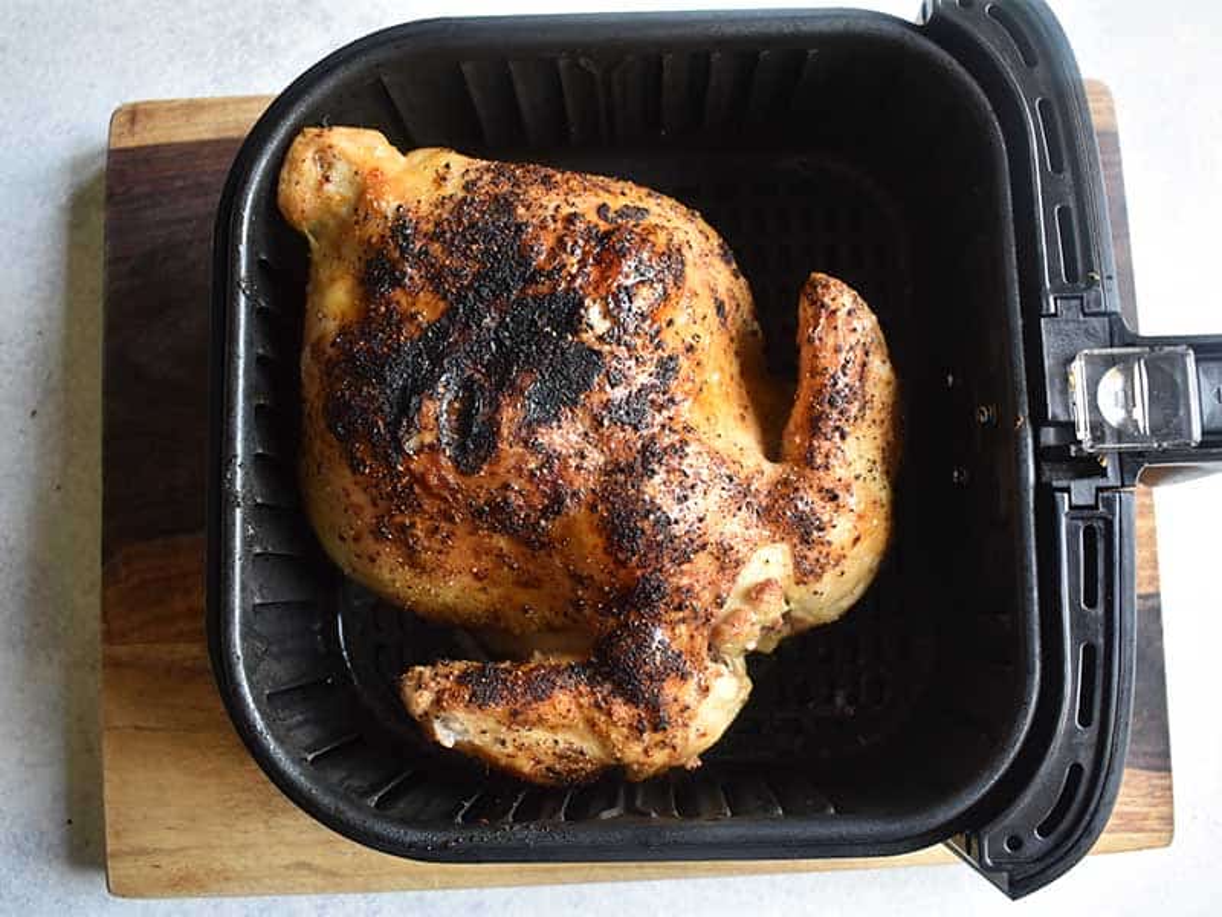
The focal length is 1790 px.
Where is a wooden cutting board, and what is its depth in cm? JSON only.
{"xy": [156, 573], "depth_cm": 60.6}
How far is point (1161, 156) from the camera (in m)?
0.673
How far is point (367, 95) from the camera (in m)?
0.564
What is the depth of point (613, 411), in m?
0.525
